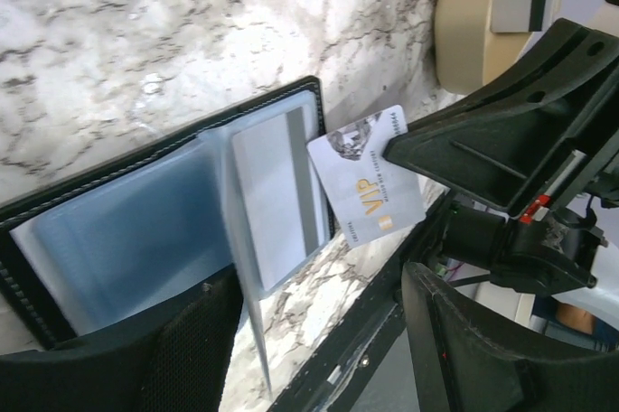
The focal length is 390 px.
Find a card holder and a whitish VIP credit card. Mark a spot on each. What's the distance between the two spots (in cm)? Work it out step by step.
Card holder: pixel (209, 201), depth ≈ 16.5 cm
Whitish VIP credit card: pixel (370, 187), depth ≈ 23.1 cm
Offset in the image plane ≈ 7.4 cm
Depth offset = 23.1 - 16.5 = 6.6 cm
Distance = √(offset in the image plane² + depth offset²) = √(7.4² + 6.6²) = 9.9 cm
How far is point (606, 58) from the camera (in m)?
0.182
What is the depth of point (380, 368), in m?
0.427
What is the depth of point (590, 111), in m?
0.198
